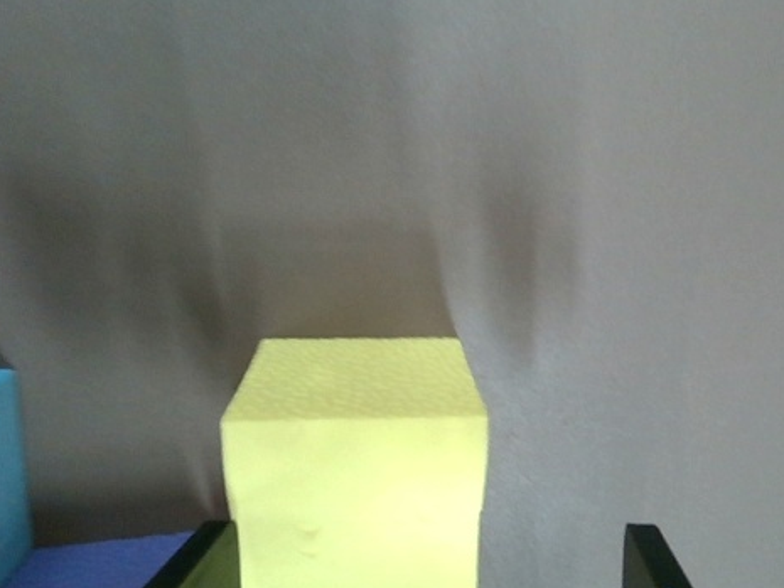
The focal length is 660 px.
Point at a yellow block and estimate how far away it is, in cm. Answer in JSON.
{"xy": [354, 489], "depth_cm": 14.7}
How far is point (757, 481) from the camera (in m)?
0.236
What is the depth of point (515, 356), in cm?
21.0
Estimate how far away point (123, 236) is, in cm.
18.5
